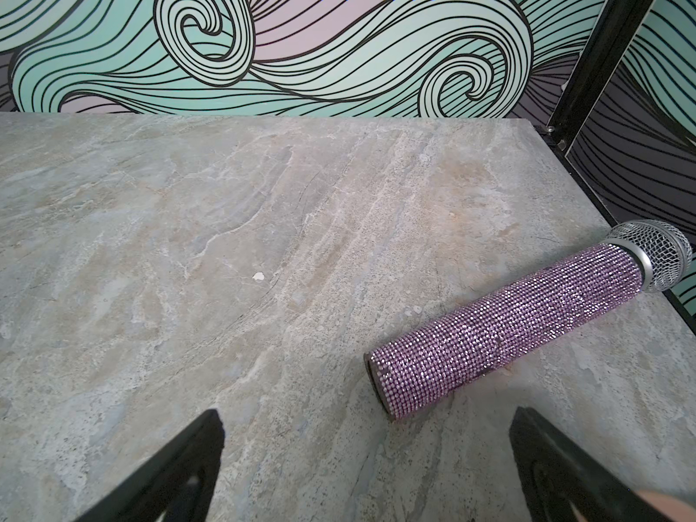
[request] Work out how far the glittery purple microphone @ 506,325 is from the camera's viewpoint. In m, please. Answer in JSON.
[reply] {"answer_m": 0.160}
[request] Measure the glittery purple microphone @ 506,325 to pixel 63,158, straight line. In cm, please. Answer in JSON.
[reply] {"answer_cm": 45.2}
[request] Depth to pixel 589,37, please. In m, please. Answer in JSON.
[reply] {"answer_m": 0.337}
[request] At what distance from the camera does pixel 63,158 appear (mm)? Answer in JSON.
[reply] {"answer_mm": 334}
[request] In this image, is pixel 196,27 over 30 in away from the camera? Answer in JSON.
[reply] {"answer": false}
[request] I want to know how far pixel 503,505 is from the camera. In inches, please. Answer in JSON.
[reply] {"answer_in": 5.6}
